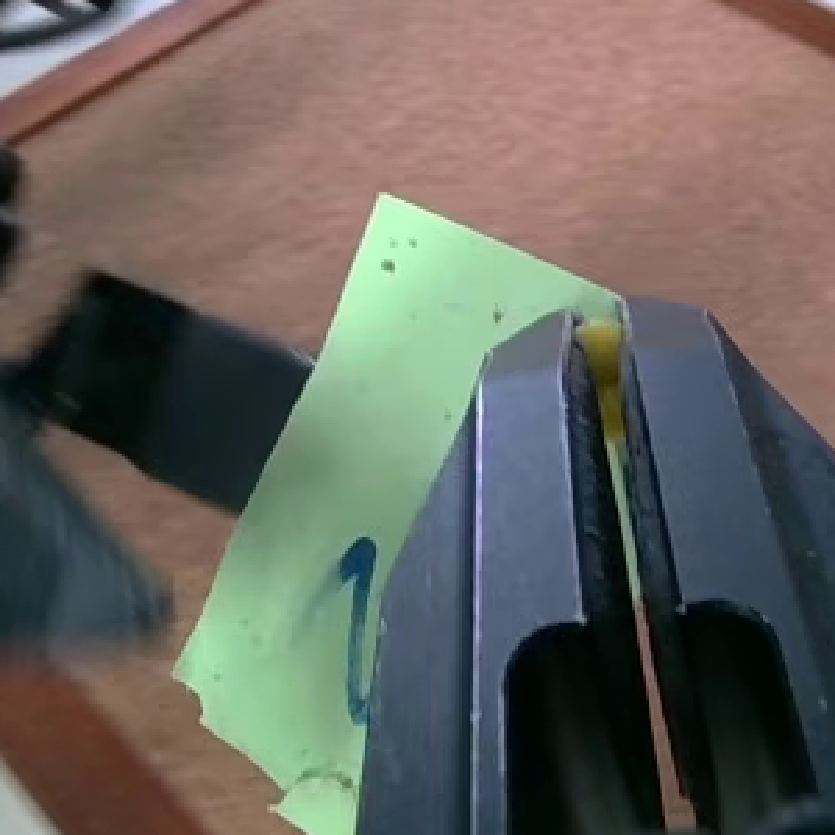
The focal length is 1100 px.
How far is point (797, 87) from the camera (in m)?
0.324
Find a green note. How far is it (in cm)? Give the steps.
Pixel: (276, 663)
Edge pixels: (253, 758), (502, 245)
Size in the image = √((502 - 253)² + (758 - 245)²) = 570 px
True size ≈ 6.3 cm
Depth = focal length · true size / size in the image = 1100 · 6.3 / 570 = 12.2 cm
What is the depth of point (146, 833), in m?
0.191
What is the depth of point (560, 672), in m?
0.064
